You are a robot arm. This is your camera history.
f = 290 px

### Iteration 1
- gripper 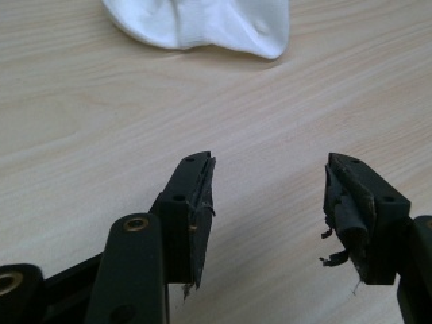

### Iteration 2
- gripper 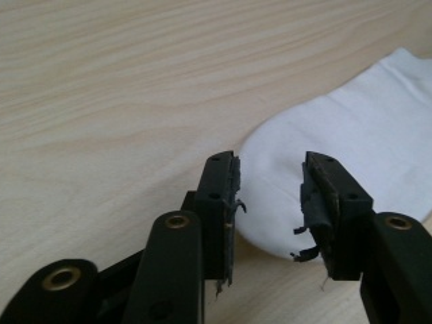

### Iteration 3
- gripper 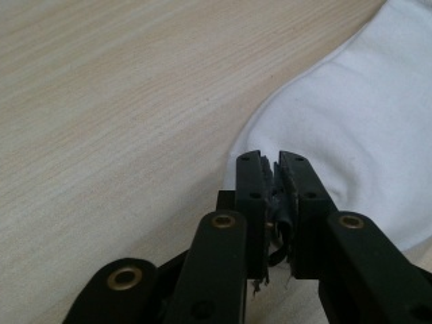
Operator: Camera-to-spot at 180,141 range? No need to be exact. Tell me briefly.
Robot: Somewhere near 12 cm.
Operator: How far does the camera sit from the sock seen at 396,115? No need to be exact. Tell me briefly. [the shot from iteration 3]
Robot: Roughly 13 cm.
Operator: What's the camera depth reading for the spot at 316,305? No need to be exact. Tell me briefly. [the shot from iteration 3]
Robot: Looks like 10 cm.
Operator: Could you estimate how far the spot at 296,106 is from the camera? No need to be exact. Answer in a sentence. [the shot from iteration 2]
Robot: The camera is 16 cm from the spot at 296,106.
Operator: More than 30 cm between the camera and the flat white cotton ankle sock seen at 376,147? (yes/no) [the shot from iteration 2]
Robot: no
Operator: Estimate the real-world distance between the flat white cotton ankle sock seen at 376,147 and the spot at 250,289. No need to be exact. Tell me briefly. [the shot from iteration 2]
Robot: Just about 10 cm.
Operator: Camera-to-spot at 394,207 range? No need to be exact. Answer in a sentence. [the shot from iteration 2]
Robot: It's roughly 14 cm from the lens.
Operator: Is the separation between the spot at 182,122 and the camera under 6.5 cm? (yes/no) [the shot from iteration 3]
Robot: no
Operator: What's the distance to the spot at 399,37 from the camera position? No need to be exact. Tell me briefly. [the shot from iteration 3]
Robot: 15 cm from the camera.
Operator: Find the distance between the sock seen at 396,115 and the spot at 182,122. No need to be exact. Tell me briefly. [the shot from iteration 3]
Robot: 10 cm or so.
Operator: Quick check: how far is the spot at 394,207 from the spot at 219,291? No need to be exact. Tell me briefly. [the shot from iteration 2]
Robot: Somewhere around 10 cm.
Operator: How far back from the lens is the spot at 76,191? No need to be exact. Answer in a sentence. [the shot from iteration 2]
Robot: The camera is 12 cm from the spot at 76,191.
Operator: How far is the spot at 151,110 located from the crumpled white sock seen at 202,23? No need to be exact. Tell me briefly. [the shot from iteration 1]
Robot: Somewhere around 6 cm.
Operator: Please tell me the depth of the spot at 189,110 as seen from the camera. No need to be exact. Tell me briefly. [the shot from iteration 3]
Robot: Roughly 13 cm.
